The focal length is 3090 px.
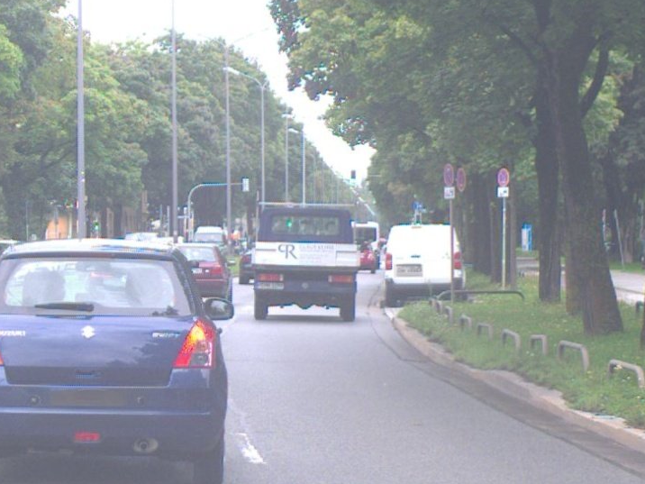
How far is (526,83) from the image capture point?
54806mm

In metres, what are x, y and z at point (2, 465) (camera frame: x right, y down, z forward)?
(-1.85, 1.28, 17.75)

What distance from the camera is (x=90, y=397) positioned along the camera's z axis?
17.6 m

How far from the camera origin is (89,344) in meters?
17.7

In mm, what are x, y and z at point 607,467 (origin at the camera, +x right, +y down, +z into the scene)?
(2074, 1632, 22695)

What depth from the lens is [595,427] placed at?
90.3 feet

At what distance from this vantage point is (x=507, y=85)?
55.1m

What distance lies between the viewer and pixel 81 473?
716 inches

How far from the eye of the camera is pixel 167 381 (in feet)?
57.9

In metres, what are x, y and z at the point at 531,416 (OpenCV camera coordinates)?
(1.95, 1.63, 29.16)

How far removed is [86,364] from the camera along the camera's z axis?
58.0 feet

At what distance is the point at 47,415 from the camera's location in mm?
17647
